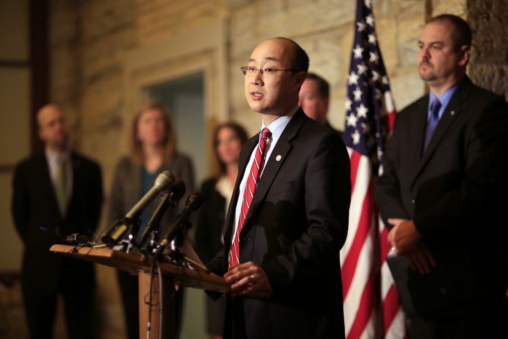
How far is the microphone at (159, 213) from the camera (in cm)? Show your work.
Edges: (180, 180), (141, 246)
True span across the line of sight ≈ 22.9 cm
Apparent span = √((180 − 141)² + (246 − 180)²) = 77 px
Focal length ≈ 1300 px
Depth = focal length × true span ÷ apparent span = 1300 × 22.9 ÷ 77 = 386.6 cm
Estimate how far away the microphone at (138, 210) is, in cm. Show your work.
Edges: (171, 173), (105, 244)
True span across the line of sight ≈ 26.9 cm
Apparent span = √((171 − 105)² + (244 − 173)²) = 97 px
Depth = focal length × true span ÷ apparent span = 1300 × 26.9 ÷ 97 = 360.5 cm
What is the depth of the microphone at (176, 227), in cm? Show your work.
Edges: (197, 192), (158, 254)
True span across the line of sight ≈ 22.1 cm
Apparent span = √((197 − 158)² + (254 − 192)²) = 73 px
Depth = focal length × true span ÷ apparent span = 1300 × 22.1 ÷ 73 = 393.6 cm
